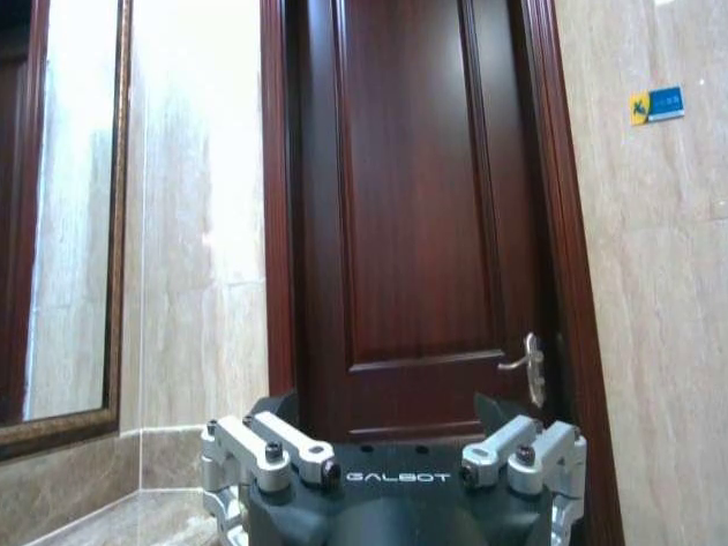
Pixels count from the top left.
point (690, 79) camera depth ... 37.2 in.
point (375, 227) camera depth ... 43.8 in.
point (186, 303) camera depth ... 41.4 in.
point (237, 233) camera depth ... 41.7 in.
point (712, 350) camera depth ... 33.8 in.
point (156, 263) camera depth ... 42.6 in.
